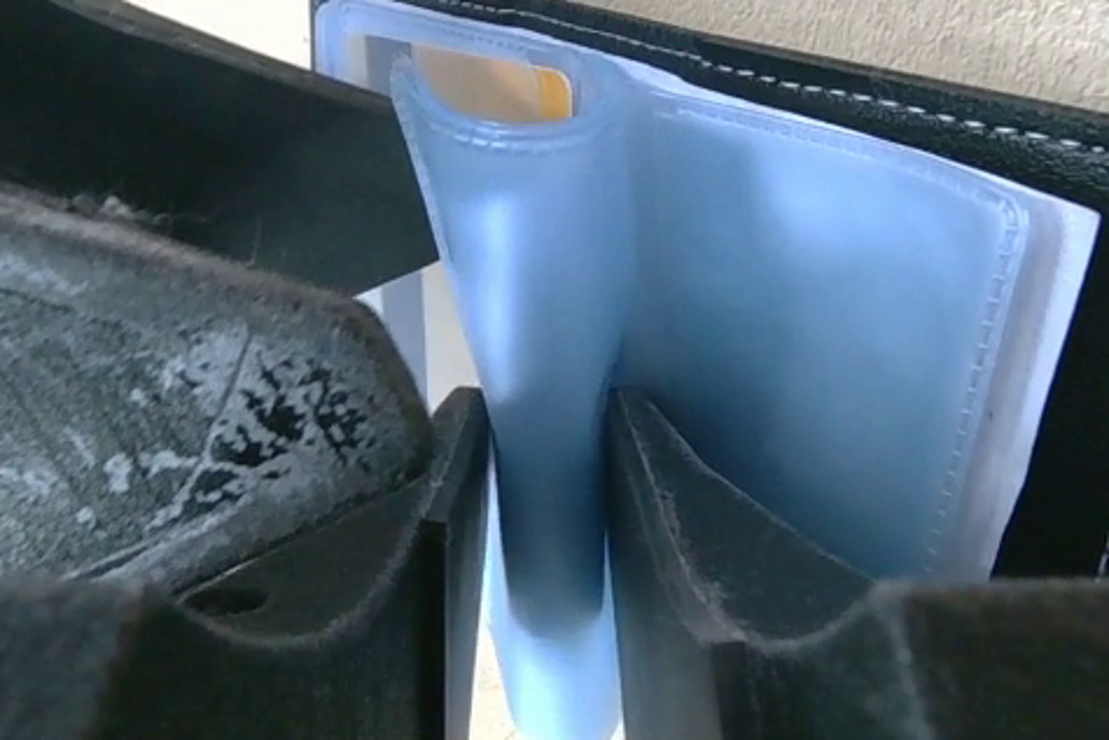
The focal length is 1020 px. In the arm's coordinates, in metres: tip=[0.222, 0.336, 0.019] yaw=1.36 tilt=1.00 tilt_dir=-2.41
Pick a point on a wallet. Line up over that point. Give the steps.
Wallet: pixel (893, 271)
Going straight down, the gripper lands at: (608, 382)
Error right in the image ~ 0.054 m
Error up in the image ~ 0.036 m
Image right, in the arm's axes = (cos(yaw), sin(yaw)) = (cos(1.36), sin(1.36)) = (0.209, 0.978)
Image up, in the arm's axes = (-sin(yaw), cos(yaw)) = (-0.978, 0.209)
Move = error right * image right + error up * image up = 0.054 * (0.209, 0.978) + 0.036 * (-0.978, 0.209) = (-0.024, 0.060) m
Goal = tip + move = (0.222, 0.336) + (-0.024, 0.060) = (0.198, 0.396) m
Distance to move = sqrt((-0.024)**2 + 0.060**2) = 0.065 m
Lined up to begin with (within 0.02 m)? 0.065 >= 0.02, so no
